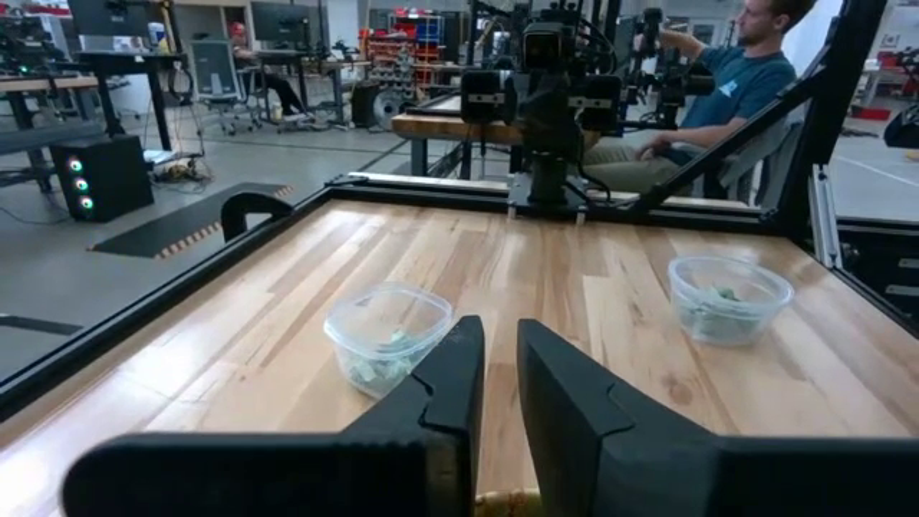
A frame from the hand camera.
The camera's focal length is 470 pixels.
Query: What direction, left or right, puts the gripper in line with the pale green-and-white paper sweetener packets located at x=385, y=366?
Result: left
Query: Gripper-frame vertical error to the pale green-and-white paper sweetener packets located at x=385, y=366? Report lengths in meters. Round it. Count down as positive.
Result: 0.14
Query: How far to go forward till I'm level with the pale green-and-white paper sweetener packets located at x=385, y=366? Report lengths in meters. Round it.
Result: 0.21
